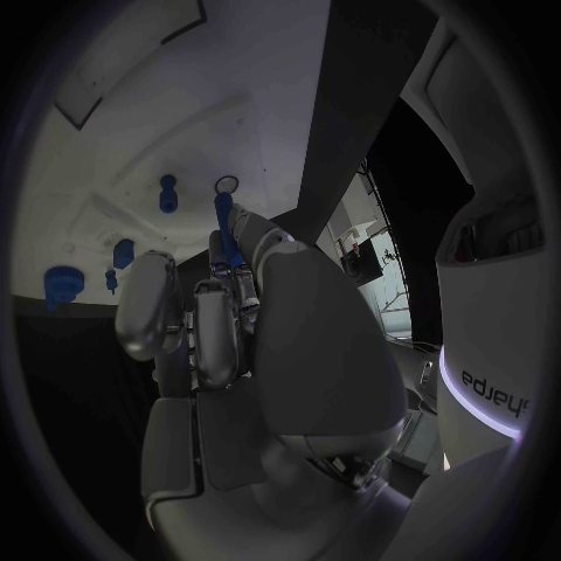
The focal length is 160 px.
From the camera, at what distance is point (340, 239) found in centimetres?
150.6

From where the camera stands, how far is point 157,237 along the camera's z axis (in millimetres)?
140

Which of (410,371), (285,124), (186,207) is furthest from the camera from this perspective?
(410,371)

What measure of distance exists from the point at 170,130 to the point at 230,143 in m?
0.042

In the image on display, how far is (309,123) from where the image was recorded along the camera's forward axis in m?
0.106

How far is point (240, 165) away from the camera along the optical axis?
11.4cm

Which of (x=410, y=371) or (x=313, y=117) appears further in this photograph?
(x=410, y=371)

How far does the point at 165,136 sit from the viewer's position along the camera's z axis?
2.53 inches

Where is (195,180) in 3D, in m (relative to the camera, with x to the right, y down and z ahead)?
(-0.064, -0.063, 0.106)

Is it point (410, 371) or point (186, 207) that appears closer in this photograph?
point (186, 207)

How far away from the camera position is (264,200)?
0.584ft

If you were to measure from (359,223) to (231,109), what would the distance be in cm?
155.2

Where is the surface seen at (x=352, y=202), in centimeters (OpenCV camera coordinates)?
(74.4, -60.5, 136.9)

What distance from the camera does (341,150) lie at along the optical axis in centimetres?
15.0

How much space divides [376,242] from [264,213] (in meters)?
2.924

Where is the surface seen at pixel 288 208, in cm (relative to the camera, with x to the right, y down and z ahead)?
(1.8, -8.6, 22.7)

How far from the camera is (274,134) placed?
0.106m

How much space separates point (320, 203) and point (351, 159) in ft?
0.300

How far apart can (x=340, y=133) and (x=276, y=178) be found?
78 millimetres

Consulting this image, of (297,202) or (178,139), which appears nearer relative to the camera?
(178,139)

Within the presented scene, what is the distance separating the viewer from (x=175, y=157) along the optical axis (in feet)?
0.262

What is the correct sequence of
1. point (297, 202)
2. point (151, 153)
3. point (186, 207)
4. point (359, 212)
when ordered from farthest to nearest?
point (359, 212)
point (297, 202)
point (186, 207)
point (151, 153)
